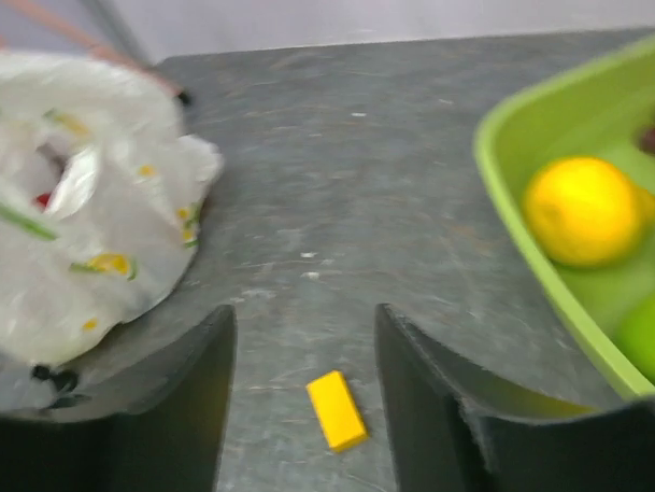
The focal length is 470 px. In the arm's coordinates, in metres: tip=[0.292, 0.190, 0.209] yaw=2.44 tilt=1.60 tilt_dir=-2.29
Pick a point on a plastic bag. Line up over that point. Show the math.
Plastic bag: at (47, 273)
Where the gripper would land: (406, 483)
Offset right in the image ≈ -0.240 m
Offset up in the image ≈ 0.143 m
Image right, in the arm's axes = (cos(yaw), sin(yaw)) = (cos(2.44), sin(2.44)) = (-0.764, 0.645)
Image up, in the arm's axes = (-sin(yaw), cos(yaw)) = (-0.645, -0.764)
Move = offset right · image right + offset up · image up = -0.240 · (-0.764, 0.645) + 0.143 · (-0.645, -0.764) = (0.091, -0.264) m
New position = tip + move = (0.292, 0.190) + (0.091, -0.264) = (0.383, -0.074) m
Length of the move = √(0.091² + (-0.264)²) = 0.279 m
Lined up to begin with (within 0.02 m)? 0.279 ≥ 0.02, so no
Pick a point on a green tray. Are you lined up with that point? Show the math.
Green tray: at (582, 113)
Where the gripper would land: (406, 483)
Offset right in the image ≈ 0.184 m
Offset up in the image ≈ 0.243 m
Image right, in the arm's axes = (cos(yaw), sin(yaw)) = (cos(2.44), sin(2.44)) = (-0.764, 0.645)
Image up, in the arm's axes = (-sin(yaw), cos(yaw)) = (-0.645, -0.764)
Move = offset right · image right + offset up · image up = 0.184 · (-0.764, 0.645) + 0.243 · (-0.645, -0.764) = (-0.297, -0.067) m
New position = tip + move = (0.292, 0.190) + (-0.297, -0.067) = (-0.005, 0.123) m
Length of the move = √((-0.297)² + (-0.067)²) = 0.304 m
Lined up (within 0.02 m)? 0.304 ≥ 0.02, so no
